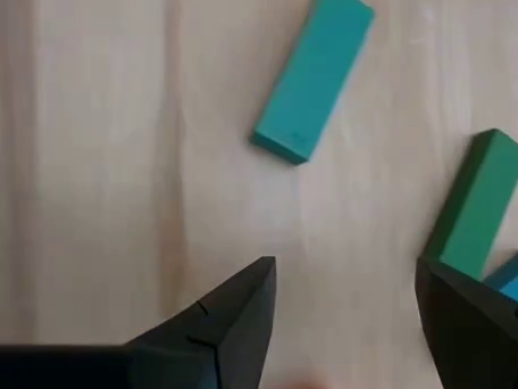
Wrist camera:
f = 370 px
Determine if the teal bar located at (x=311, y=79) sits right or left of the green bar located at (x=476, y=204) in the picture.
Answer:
Left
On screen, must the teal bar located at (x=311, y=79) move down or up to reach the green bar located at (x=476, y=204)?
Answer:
Down
